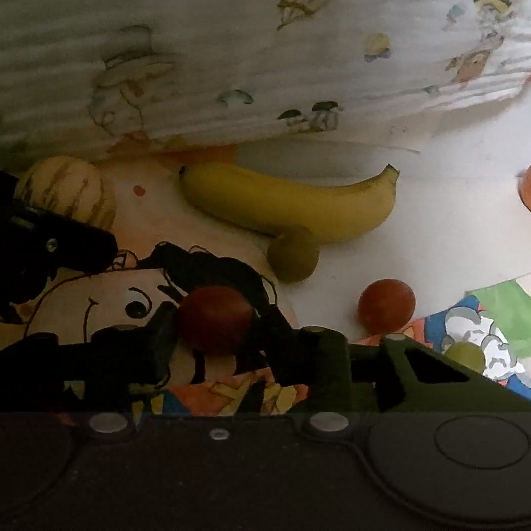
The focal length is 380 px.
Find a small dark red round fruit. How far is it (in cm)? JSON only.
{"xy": [216, 315], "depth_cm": 14.5}
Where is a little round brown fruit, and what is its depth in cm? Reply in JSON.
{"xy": [294, 249], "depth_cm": 18.3}
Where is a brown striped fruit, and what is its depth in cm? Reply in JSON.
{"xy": [70, 188], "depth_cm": 15.2}
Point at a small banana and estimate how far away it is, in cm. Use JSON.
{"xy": [258, 201], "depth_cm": 19.8}
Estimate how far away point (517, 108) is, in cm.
25.1
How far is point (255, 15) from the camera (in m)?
0.147
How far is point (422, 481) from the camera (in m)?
0.038
